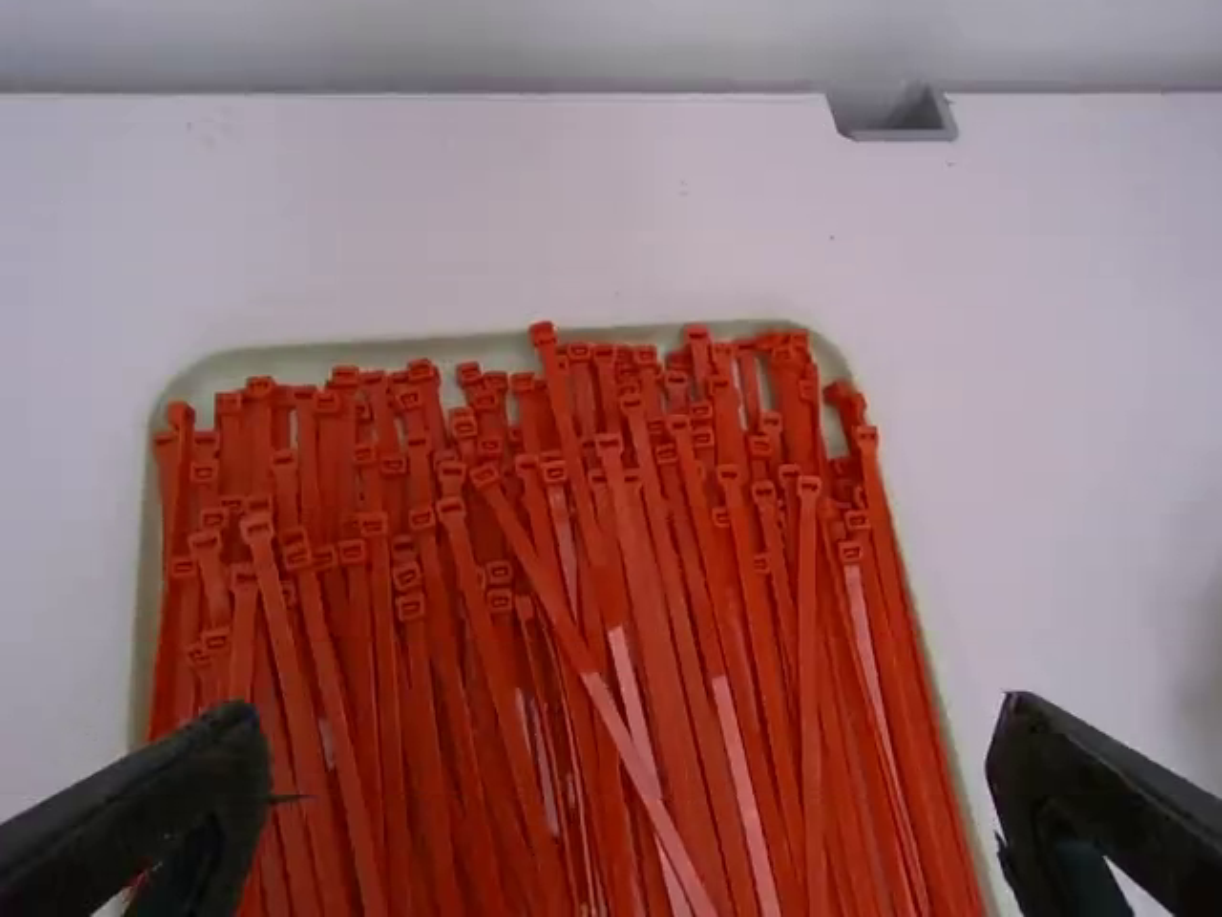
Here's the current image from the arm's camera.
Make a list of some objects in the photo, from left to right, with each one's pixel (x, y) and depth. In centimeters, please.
red cable tie: [228, 405]; 25.8 cm
red cable tie: [243, 579]; 23.5 cm
red cable tie: [256, 530]; 23.5 cm
red cable tie: [258, 392]; 26.2 cm
red cable tie: [283, 463]; 25.7 cm
red cable tie: [296, 556]; 23.8 cm
red cable tie: [304, 396]; 26.6 cm
red cable tie: [373, 526]; 24.4 cm
red cable tie: [730, 856]; 23.0 cm
red cable tie: [743, 350]; 30.5 cm
red cable tie: [762, 493]; 27.6 cm
red cable tie: [768, 669]; 25.2 cm

